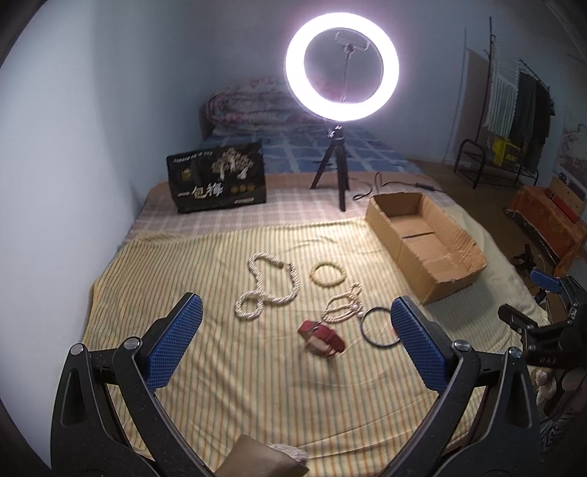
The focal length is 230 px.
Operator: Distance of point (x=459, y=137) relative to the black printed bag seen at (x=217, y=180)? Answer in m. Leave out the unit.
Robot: 2.413
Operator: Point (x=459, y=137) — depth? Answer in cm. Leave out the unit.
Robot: 173.4
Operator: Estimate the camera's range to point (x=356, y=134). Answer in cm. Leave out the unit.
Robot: 125.5
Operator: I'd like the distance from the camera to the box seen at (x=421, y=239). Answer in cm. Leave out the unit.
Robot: 45.4
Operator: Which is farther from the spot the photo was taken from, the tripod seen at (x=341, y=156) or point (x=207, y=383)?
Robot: tripod seen at (x=341, y=156)
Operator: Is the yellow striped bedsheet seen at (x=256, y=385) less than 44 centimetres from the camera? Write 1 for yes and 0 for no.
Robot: 1
